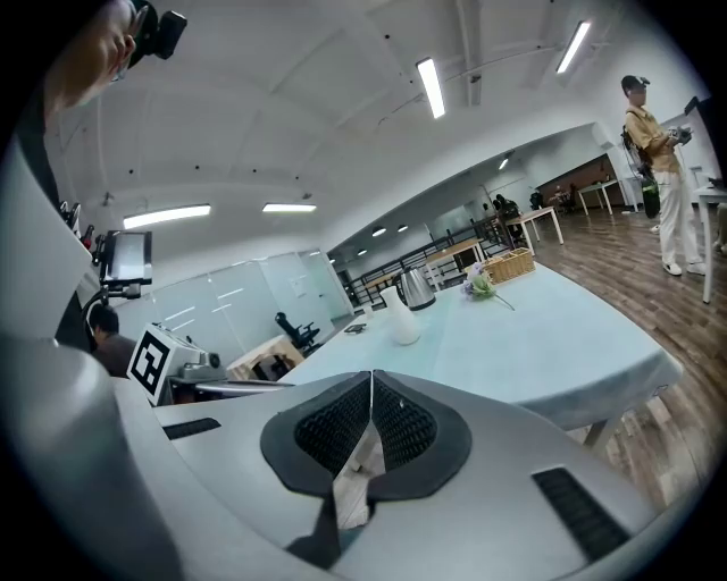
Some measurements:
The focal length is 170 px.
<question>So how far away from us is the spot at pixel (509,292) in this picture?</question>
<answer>Around 525 mm.</answer>
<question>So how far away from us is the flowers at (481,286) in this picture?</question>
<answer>Around 581 mm.</answer>
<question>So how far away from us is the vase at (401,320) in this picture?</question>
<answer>Around 543 mm.</answer>
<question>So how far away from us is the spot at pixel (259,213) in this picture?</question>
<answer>Around 3333 mm.</answer>
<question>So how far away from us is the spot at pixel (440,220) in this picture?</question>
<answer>Around 4255 mm.</answer>
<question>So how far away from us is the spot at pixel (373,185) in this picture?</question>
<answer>Around 3606 mm.</answer>
